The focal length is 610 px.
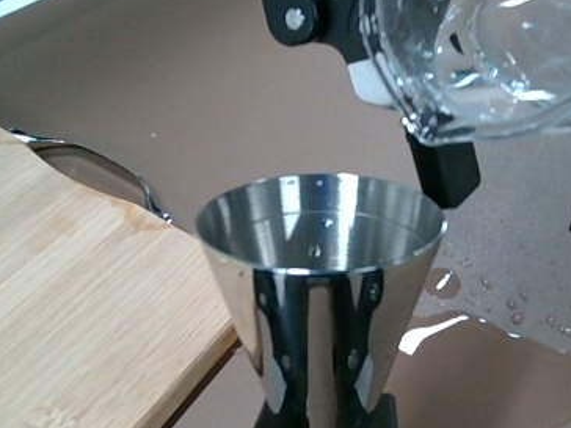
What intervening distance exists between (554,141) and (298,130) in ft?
0.507

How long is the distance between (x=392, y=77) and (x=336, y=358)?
0.193ft

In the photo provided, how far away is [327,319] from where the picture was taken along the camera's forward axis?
0.328 ft

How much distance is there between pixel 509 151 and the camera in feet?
1.132

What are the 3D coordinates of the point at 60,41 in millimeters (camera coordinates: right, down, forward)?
(-149, -116, 426)

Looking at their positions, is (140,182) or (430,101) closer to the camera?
(430,101)

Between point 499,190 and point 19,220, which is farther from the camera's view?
point 499,190

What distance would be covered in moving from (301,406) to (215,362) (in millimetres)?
149

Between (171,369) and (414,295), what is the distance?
15.6 centimetres

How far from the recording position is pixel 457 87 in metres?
0.123

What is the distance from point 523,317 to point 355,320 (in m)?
0.198

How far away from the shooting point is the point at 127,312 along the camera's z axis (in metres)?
0.261

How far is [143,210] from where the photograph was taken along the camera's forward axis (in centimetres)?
29.8

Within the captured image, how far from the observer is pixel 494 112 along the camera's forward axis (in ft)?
0.387

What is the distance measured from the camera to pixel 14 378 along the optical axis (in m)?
0.243

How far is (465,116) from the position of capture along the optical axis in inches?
4.78

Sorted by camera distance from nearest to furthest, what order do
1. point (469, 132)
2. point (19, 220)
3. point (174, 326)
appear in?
point (469, 132)
point (174, 326)
point (19, 220)

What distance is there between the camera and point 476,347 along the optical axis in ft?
0.857

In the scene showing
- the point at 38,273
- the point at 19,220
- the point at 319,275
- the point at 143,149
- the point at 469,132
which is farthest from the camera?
the point at 143,149

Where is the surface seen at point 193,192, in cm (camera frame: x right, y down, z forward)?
(-4.7, -1.2, 32.9)

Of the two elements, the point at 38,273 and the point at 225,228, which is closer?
the point at 225,228

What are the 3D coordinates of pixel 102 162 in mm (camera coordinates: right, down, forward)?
(-96, -28, 340)

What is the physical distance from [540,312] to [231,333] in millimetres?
141
